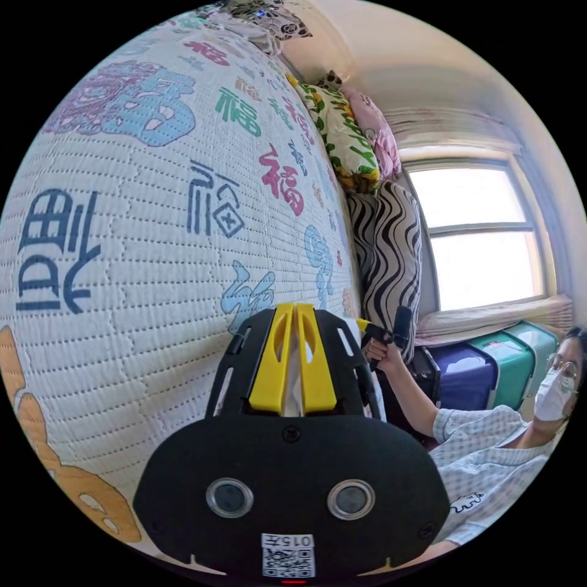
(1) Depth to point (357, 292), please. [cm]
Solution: Point (357, 292) sits about 68.1 centimetres away.
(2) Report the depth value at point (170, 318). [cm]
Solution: Close to 8.9 centimetres.
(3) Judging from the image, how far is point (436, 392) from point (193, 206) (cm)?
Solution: About 90.4 centimetres, straight-line.
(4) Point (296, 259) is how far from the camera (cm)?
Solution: Roughly 23.5 centimetres from the viewpoint.
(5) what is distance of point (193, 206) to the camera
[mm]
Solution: It's roughly 103 millimetres from the lens.
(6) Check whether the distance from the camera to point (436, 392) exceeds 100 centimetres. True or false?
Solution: False
